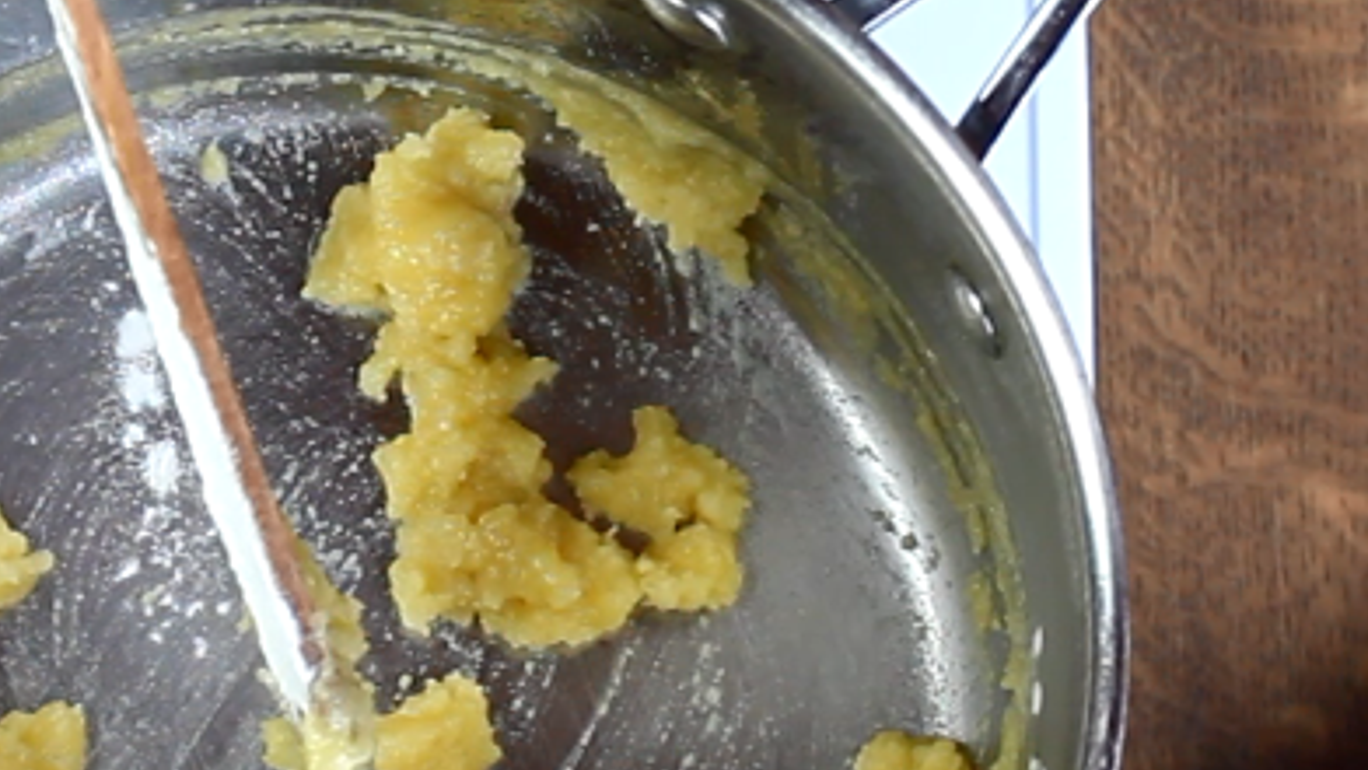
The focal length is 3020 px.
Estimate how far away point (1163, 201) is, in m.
0.462
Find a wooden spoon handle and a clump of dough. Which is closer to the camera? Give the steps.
Wooden spoon handle: at (162, 236), depth: about 41.2 cm
Clump of dough: at (474, 425), depth: about 46.9 cm
Depths: 41.2 < 46.9
Answer: wooden spoon handle
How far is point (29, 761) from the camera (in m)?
0.465
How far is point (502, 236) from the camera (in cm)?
47.2
